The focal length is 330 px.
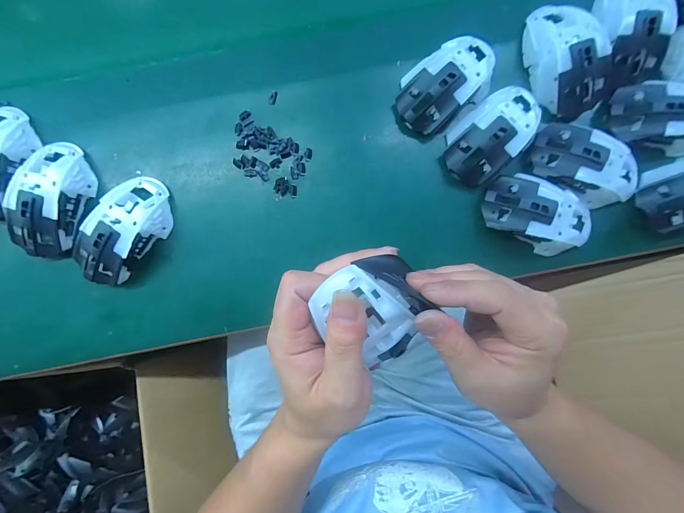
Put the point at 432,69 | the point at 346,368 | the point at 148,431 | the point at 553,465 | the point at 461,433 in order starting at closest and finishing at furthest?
the point at 346,368 → the point at 553,465 → the point at 432,69 → the point at 461,433 → the point at 148,431

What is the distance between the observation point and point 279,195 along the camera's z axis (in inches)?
13.90

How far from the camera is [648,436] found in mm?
453

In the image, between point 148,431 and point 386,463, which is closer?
point 386,463

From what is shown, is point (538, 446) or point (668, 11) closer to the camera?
point (538, 446)

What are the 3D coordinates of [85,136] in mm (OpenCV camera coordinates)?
(-273, -129, 353)

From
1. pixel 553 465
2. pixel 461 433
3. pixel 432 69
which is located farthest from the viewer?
pixel 461 433

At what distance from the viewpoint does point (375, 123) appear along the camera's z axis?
1.167 ft

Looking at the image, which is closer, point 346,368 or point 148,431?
point 346,368

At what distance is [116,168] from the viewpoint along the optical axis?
0.349 metres

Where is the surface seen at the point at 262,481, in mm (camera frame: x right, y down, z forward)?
(-59, 169, 250)

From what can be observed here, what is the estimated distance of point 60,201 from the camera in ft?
1.054

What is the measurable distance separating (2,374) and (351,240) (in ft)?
1.286

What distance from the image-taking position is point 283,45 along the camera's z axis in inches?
14.12

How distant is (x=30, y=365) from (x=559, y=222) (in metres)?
0.565

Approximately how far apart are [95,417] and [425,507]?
0.532 m

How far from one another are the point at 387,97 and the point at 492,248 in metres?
0.199

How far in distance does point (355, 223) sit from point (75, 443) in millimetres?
560

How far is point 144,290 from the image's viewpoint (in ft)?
1.167

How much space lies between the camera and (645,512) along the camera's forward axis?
262 mm

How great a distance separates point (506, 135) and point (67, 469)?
745 mm

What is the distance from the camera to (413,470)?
0.323 m

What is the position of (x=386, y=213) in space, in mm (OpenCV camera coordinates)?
(48, -46, 358)
